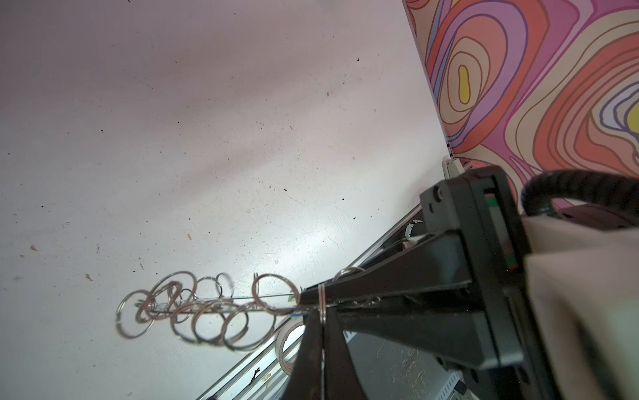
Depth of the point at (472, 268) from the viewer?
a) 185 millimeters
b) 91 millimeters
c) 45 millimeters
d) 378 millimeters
b
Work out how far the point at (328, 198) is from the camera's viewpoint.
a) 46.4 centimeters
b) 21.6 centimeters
a
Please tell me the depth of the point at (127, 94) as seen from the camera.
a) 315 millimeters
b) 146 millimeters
a
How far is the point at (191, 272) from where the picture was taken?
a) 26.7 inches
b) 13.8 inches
b
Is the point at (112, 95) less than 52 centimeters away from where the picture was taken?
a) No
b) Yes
b
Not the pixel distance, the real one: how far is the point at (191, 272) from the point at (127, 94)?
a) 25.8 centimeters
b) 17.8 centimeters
a
